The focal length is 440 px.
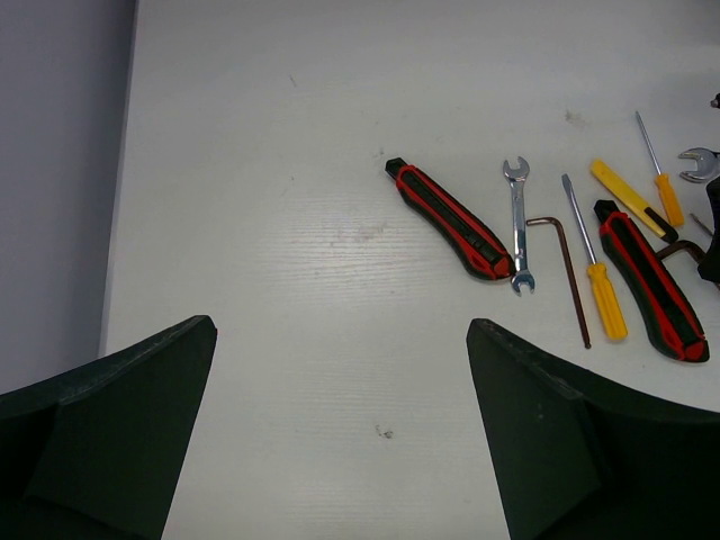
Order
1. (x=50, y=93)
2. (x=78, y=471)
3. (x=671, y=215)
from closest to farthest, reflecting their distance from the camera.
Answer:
(x=78, y=471), (x=671, y=215), (x=50, y=93)

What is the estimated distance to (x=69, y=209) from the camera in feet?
1.475

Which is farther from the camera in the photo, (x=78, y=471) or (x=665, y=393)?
(x=665, y=393)

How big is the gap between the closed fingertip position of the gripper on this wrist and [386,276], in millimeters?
277

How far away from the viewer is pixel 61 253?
43.7 cm

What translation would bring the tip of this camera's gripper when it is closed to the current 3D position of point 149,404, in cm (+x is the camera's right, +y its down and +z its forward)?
(-4.4, 1.4, -4.4)

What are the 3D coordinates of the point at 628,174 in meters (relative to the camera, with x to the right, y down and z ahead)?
(0.260, -0.097, 0.415)

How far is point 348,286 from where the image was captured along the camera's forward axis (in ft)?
1.397

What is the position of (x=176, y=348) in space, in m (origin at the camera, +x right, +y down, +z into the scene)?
(-0.049, 0.020, 0.121)

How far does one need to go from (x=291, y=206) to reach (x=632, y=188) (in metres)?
0.330

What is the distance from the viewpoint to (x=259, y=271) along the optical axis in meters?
0.440

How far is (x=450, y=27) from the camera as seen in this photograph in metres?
0.470

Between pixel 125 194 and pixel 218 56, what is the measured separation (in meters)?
0.189

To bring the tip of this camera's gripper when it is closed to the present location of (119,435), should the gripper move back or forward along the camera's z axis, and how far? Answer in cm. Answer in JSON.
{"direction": "back", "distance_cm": 5.7}

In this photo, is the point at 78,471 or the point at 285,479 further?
the point at 285,479

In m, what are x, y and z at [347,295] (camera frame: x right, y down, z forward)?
(-0.008, 0.018, 0.424)

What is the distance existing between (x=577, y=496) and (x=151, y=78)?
22.71 inches

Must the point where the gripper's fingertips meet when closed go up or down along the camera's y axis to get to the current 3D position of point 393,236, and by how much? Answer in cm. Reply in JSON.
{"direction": "up", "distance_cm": 5.6}

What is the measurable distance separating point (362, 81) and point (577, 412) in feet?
1.505

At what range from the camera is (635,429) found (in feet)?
0.199

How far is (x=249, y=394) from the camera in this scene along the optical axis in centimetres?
41.6

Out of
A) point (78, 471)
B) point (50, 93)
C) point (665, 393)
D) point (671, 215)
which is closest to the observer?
point (78, 471)

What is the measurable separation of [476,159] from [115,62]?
443mm

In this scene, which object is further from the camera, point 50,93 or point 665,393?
point 50,93

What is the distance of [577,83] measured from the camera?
440mm

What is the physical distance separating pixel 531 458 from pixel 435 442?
12.25 inches

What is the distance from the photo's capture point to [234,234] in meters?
0.452
